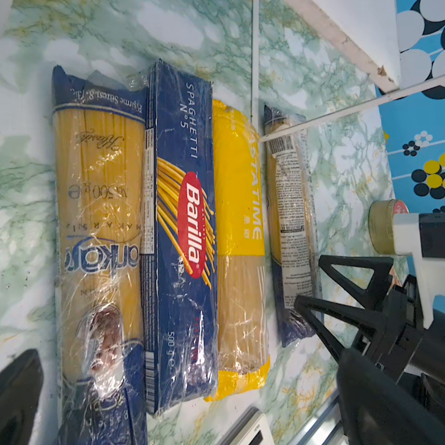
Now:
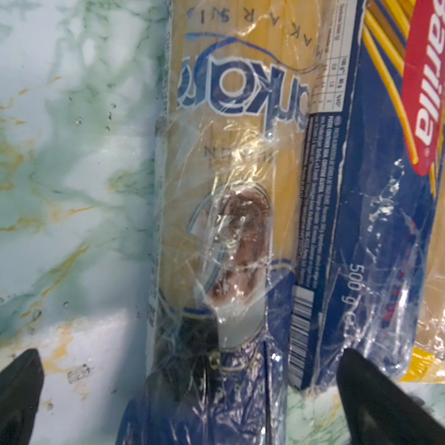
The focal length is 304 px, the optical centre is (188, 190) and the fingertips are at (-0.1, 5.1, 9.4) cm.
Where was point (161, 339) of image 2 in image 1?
[65, 403]
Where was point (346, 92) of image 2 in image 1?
[155, 244]
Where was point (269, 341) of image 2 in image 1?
[128, 387]
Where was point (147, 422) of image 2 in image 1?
out of view
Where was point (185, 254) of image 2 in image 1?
[75, 349]
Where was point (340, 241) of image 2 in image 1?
[161, 321]
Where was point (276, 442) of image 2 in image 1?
out of view
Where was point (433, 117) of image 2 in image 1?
[198, 248]
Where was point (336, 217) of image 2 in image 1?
[158, 309]
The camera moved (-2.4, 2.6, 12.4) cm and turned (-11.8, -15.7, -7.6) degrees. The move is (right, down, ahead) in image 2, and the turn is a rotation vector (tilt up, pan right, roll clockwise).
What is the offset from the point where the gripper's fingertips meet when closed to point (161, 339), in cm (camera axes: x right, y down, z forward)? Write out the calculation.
Same point in image 1: (65, 403)
Lens distortion: small, but non-square pixels can throw off triangulation
Estimated depth ≈ 11.0 cm
Right of the camera ≈ -1.0 cm
Down from the camera ≈ 5.1 cm
From the fingertips = (right, down, depth) - fingertips = (-1.0, 5.1, 11.0) - (-0.1, 5.1, 9.4) = (-0.9, 0.0, 1.6) cm
Would closing now pinch that exact spot? maybe
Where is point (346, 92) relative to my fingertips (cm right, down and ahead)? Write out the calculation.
Same point in image 1: (155, 244)
Lens distortion: small
Without the rotation = (155, 244) rotated by (11.8, 15.7, 7.6) degrees = (236, 182)
Shift in x = 236 - 346 = -110 px
Pixels from centre = 236 - 188 = 48 px
Depth = (focal length × move right - pixels from centre × move ahead) / shift = (304 × (-2.4) - 48 × 12.4) / (-110) = (-729.6 - 595.2) / (-110) = -1324.8 / (-110) = 12.0 cm
Right of the camera ≈ 6.2 cm
Down from the camera ≈ -3.6 cm
From the fingertips = (right, down, depth) - fingertips = (6.2, -3.6, 12.0) - (-0.1, 5.1, 9.4) = (6.3, -8.7, 2.6) cm
Would closing now pinch that exact spot? no
